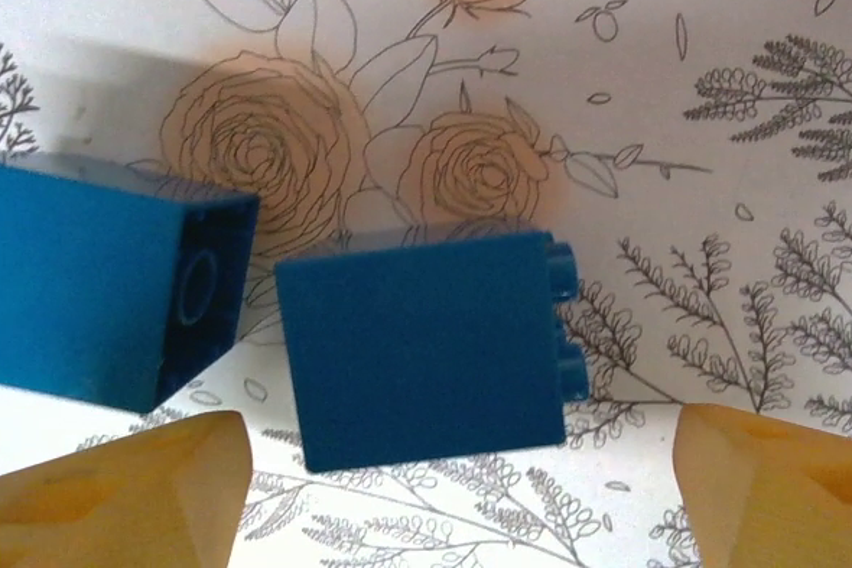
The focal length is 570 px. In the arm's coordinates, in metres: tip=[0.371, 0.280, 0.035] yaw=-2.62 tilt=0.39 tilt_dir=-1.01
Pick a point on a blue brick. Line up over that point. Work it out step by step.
Blue brick: at (416, 344)
Going straight down, the gripper lands at: (463, 435)
Error right in the picture ≈ -0.006 m
Error up in the picture ≈ 0.020 m
Picture right, in the arm's axes = (cos(yaw), sin(yaw)) = (cos(-2.62), sin(-2.62)) = (-0.867, -0.498)
Picture up, in the arm's axes = (-sin(yaw), cos(yaw)) = (0.498, -0.867)
Move = error right × picture right + error up × picture up = -0.006 × (-0.867, -0.498) + 0.020 × (0.498, -0.867) = (0.015, -0.014) m
Goal = tip + move = (0.371, 0.280) + (0.015, -0.014) = (0.386, 0.266) m
Distance to move = √(0.015² + (-0.014)²) = 0.021 m
Lined up already (within 0.02 m)? 0.021 ≥ 0.02, so no
